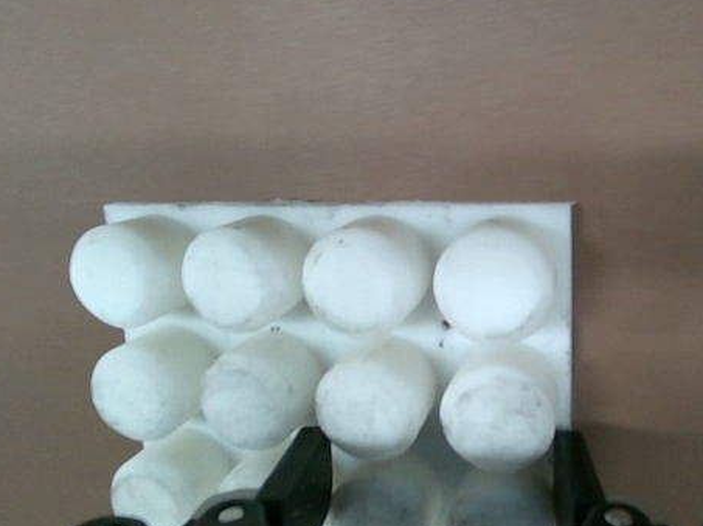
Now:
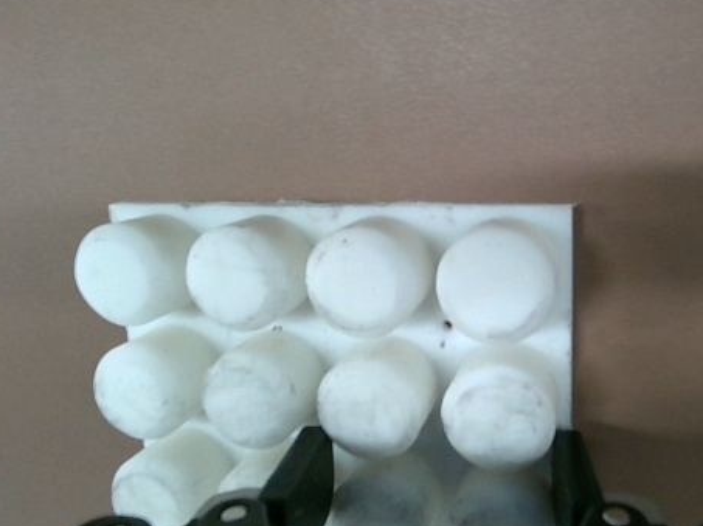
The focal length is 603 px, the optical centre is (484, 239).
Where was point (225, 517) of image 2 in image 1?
on the gripper
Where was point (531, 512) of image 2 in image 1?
moved
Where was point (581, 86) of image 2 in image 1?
out of view
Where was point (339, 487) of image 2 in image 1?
moved
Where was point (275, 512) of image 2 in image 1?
on the gripper
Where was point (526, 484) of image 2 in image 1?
moved
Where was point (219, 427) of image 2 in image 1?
moved
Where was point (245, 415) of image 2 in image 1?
moved
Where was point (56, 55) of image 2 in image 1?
out of view
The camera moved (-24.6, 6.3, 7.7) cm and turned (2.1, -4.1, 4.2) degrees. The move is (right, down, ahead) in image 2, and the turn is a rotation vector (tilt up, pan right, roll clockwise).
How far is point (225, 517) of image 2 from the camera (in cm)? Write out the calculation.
Match in image 1: it moves with the camera, so can't triangulate
Estimated depth ≈ 11.2 cm
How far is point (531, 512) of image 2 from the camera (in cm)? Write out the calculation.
Match in image 1: it moved, so can't triangulate
Estimated depth ≈ 13.9 cm
